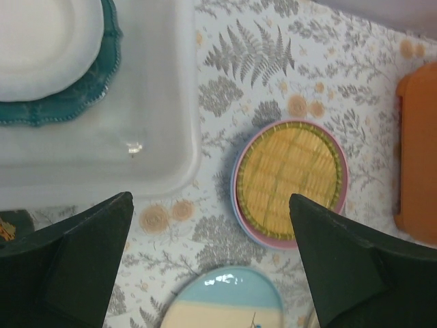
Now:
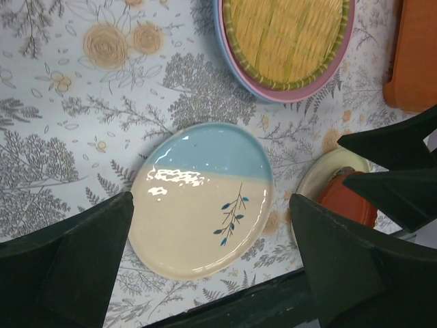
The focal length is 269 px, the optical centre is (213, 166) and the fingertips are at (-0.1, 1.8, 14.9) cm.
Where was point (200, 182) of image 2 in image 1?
[219, 313]
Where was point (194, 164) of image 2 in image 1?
[215, 299]
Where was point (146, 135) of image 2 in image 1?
[177, 277]
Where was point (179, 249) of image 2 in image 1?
out of view
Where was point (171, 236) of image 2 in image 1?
out of view
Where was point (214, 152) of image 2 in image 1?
[231, 288]
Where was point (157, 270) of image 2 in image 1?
out of view
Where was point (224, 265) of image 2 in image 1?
out of view
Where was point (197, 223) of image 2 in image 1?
out of view
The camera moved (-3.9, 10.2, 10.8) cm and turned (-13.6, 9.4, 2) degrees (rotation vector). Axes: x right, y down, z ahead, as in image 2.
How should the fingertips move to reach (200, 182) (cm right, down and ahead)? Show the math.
Same point in image 1: (219, 313)
Lens distortion: small
Without the rotation = (219, 313) rotated by (13.6, -9.4, -2) degrees = (180, 240)
Shift in y = 240 − 182 = 58 px
Pixels from centre = 240 − 166 = 74 px
Depth = (focal length × move down − pixels from centre × move ahead) / shift = (269 × 10.2 − 74 × 10.8) / 58 = (2743.8 − 799.2) / 58 = 1944.6 / 58 = 33.5 cm
Right of the camera = (x − centre x) × depth / focal length = (200 − 213) × 33.5 / 269 = -1.6 cm
Down from the camera = (y − centre y) × depth / focal length = (182 − 166) × 33.5 / 269 = 2.0 cm
From the fingertips = (right, down, depth) − fingertips = (-1.6, 2.0, 33.5) − (-0.1, 1.8, 14.9) = (-1.5, 0.2, 18.6) cm
Between the fingers? no
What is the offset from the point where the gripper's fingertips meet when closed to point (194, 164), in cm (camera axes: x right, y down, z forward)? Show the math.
Same point in image 1: (215, 299)
Lens distortion: small
Without the rotation = (215, 299) rotated by (13.6, -9.4, -2) degrees = (175, 228)
Shift in y = 228 − 164 = 64 px
Pixels from centre = 228 − 166 = 62 px
Depth = (focal length × move down − pixels from centre × move ahead) / shift = (269 × 10.2 − 62 × 10.8) / 64 = (2743.8 − 669.6) / 64 = 2074.2 / 64 = 32.4 cm
Right of the camera = (x − centre x) × depth / focal length = (194 − 213) × 32.4 / 269 = -2.3 cm
Down from the camera = (y − centre y) × depth / focal length = (164 − 166) × 32.4 / 269 = -0.2 cm
From the fingertips = (right, down, depth) − fingertips = (-2.3, -0.2, 32.4) − (-0.1, 1.8, 14.9) = (-2.2, -2.0, 17.5) cm
Between the fingers? no
